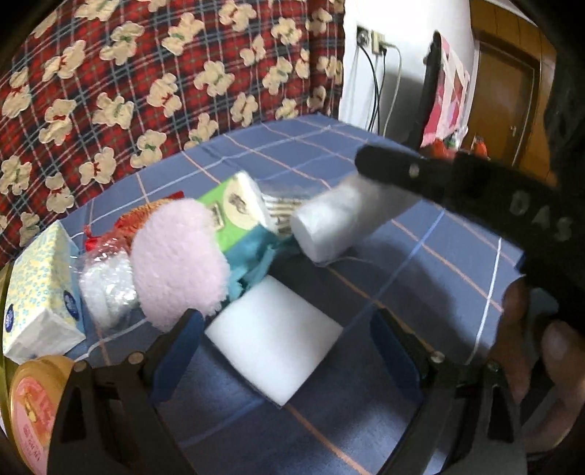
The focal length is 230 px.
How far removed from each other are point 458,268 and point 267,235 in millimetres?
180

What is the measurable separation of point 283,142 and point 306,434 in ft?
1.276

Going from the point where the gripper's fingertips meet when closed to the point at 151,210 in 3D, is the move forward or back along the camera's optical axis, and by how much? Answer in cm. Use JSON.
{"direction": "forward", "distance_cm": 4.0}

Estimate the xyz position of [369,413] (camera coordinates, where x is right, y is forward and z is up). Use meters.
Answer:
(0.048, 0.096, -0.094)

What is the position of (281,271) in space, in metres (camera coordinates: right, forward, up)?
(-0.004, 0.169, -0.016)

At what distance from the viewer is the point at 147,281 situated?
0.118 m

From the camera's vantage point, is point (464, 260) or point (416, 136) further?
point (416, 136)

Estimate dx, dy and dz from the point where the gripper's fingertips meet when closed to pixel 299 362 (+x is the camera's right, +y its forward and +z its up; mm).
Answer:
(7, -30, -21)

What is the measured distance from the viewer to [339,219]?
10.8 centimetres

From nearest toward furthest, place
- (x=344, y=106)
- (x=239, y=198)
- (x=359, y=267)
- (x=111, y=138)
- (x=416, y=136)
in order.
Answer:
(x=239, y=198)
(x=359, y=267)
(x=111, y=138)
(x=344, y=106)
(x=416, y=136)

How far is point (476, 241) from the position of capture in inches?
7.52

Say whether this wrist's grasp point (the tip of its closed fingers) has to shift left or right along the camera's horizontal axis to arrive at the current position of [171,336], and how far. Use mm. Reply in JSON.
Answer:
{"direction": "left", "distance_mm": 48}

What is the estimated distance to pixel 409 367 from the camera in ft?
0.216

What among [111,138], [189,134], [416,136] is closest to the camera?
[111,138]

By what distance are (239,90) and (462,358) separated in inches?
19.78

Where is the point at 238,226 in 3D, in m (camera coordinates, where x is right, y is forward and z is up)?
(-0.030, 0.138, 0.015)

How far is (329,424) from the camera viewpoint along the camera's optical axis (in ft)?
0.309

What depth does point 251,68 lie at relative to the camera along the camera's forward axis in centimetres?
32.3

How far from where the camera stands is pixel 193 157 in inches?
12.73

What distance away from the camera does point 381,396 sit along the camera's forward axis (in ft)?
0.336

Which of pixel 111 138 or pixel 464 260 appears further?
pixel 111 138

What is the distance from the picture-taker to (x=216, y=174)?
0.916ft

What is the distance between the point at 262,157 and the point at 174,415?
12.69 inches

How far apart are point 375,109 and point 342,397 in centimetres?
77.2

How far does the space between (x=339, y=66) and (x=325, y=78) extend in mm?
56

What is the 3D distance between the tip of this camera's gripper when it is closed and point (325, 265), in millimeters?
55
